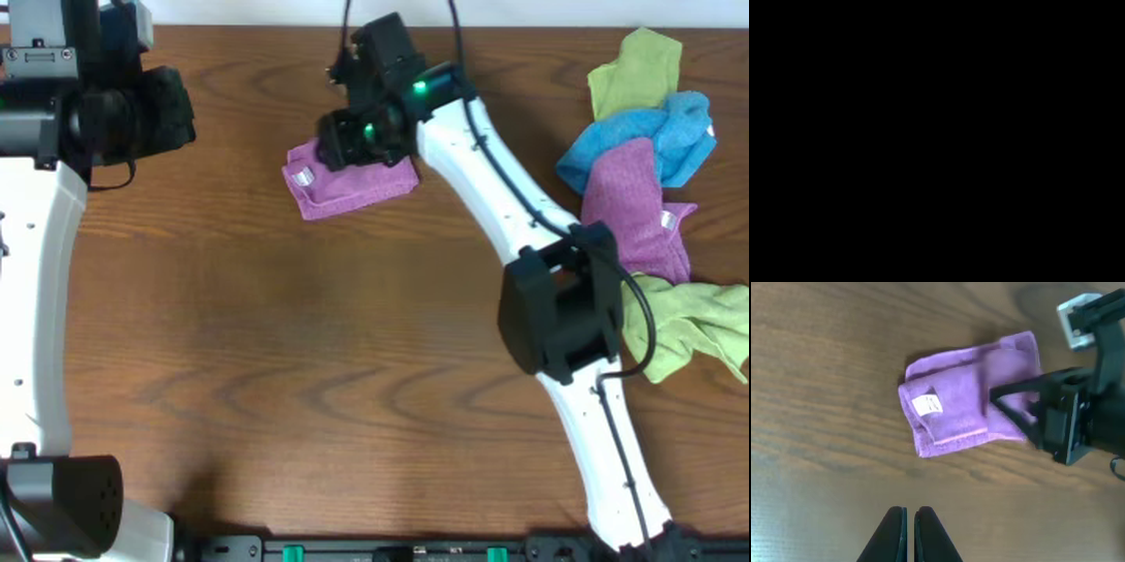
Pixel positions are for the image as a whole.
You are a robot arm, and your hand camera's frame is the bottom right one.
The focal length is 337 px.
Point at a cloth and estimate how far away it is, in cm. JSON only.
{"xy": [968, 409], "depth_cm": 39.7}
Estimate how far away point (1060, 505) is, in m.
0.445
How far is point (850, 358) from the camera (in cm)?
37.6
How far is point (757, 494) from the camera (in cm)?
33.3
